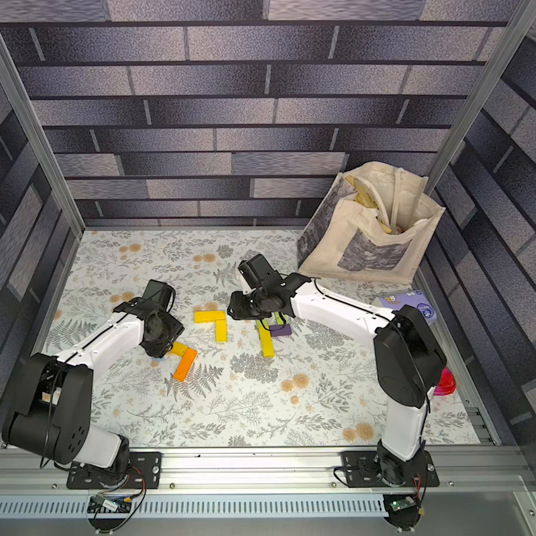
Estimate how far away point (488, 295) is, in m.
0.87
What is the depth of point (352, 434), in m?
0.81
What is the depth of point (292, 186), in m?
1.14
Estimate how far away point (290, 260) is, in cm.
114.7
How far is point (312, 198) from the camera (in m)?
1.16
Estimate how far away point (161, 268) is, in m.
1.13
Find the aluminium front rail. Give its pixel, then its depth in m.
(290, 471), 0.769 m
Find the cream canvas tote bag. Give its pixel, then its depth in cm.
(375, 222), 87.4 cm
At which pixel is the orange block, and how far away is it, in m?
(184, 367), 0.908 m
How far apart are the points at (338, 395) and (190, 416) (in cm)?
37.9
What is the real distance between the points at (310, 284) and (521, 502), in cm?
67.0
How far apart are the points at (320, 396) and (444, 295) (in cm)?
53.1
